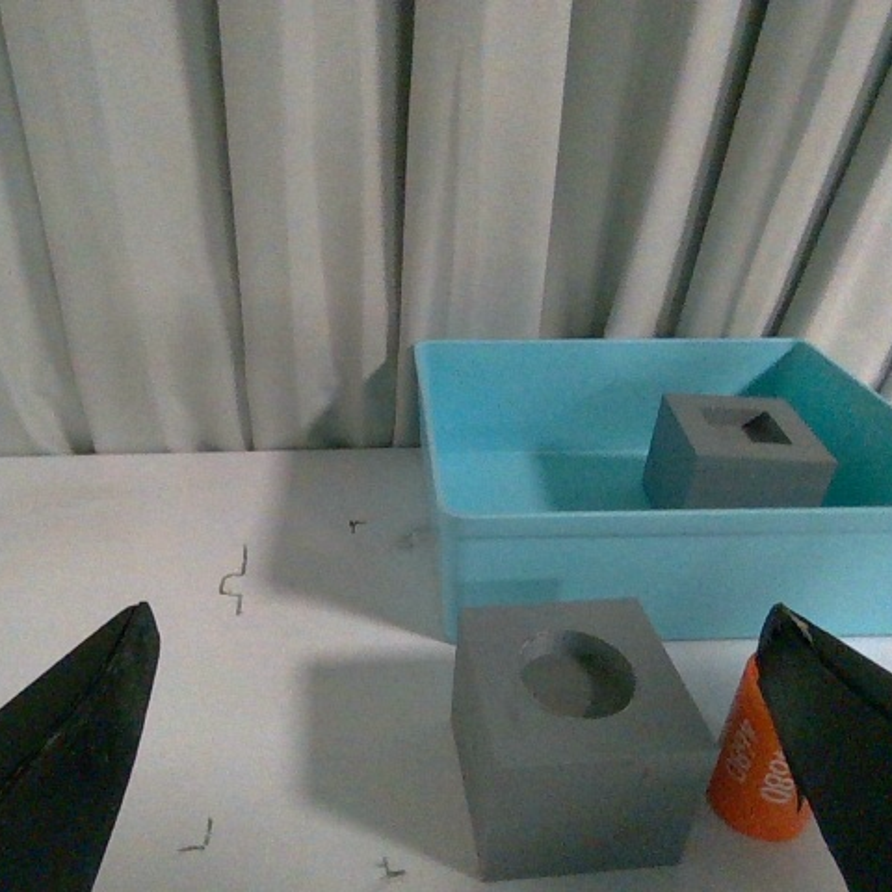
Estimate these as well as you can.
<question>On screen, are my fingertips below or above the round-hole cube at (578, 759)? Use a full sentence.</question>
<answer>In the picture, the fingertips are above the round-hole cube at (578, 759).</answer>
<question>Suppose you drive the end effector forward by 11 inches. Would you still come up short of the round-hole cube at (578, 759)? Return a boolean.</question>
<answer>False</answer>
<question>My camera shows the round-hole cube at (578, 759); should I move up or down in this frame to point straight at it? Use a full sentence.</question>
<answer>In the gripper's camera frame, the direction toward the round-hole cube at (578, 759) is down.</answer>
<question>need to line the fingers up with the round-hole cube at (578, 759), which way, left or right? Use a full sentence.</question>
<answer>With the gripper as reference, the round-hole cube at (578, 759) sits to the right.</answer>
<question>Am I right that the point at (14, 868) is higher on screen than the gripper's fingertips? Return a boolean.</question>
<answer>False.</answer>
